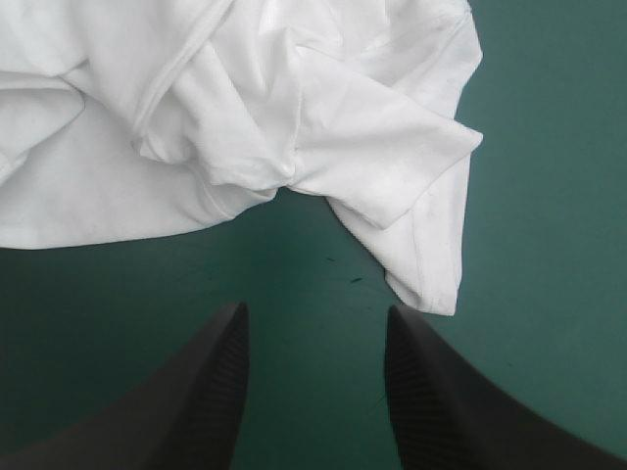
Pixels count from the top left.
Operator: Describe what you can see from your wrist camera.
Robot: A crumpled white cloth lies across the upper part of the view on a dark green surface. Two dark gripper fingers reach in from the bottom edge, with nothing held between them.
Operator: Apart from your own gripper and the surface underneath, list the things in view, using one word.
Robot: Cloth
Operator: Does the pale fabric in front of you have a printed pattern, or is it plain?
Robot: Plain, with folds and wrinkles
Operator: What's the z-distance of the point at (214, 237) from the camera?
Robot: 26.1 cm
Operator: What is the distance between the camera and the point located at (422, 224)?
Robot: 26.5 cm
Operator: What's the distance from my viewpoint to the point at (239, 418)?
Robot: 11.1 cm
